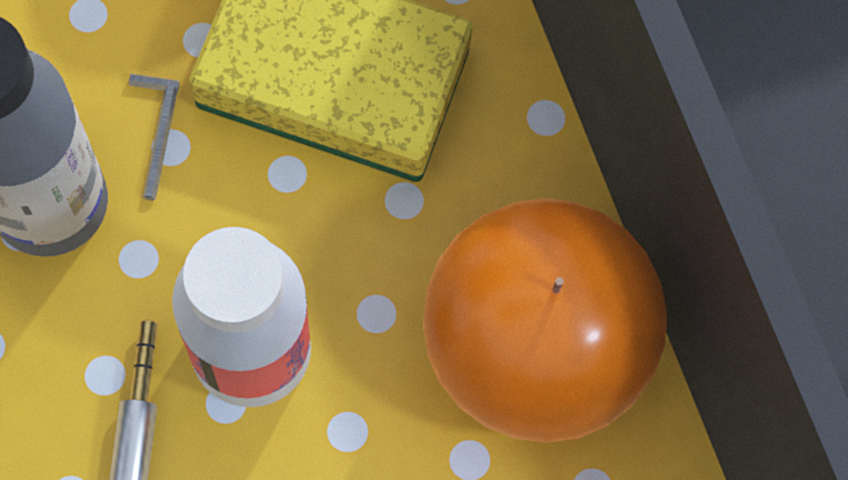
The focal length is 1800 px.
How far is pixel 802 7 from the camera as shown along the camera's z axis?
0.679 meters

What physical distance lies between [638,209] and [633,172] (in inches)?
0.63

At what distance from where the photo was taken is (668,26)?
21.54 inches

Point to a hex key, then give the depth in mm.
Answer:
[162,127], 655 mm

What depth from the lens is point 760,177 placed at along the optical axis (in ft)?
2.160

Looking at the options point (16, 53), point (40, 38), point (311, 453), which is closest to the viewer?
point (16, 53)

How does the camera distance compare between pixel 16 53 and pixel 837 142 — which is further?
pixel 837 142

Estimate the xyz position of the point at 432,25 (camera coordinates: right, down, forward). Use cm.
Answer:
(0.3, -7.7, 64.7)

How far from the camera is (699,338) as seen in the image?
0.602 m

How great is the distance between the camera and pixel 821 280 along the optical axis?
64.7 centimetres

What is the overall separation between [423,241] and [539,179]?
0.049 metres

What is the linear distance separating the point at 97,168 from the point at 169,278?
48 millimetres

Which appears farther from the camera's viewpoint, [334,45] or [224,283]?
[334,45]

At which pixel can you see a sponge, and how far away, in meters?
(336,75), 0.640 meters

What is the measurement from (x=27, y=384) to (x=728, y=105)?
274mm

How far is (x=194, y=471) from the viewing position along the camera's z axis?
622 millimetres

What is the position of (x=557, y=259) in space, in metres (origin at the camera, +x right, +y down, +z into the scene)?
(0.043, 0.006, 0.572)

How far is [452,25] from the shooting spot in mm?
647

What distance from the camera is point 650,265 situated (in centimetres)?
59.3
